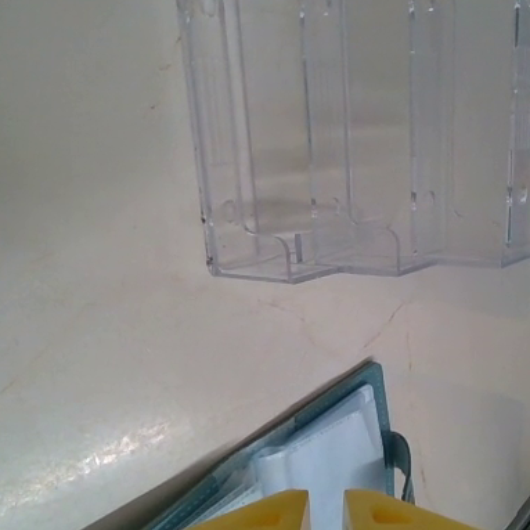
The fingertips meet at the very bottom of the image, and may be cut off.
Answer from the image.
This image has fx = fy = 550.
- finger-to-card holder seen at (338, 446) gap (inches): 5.5
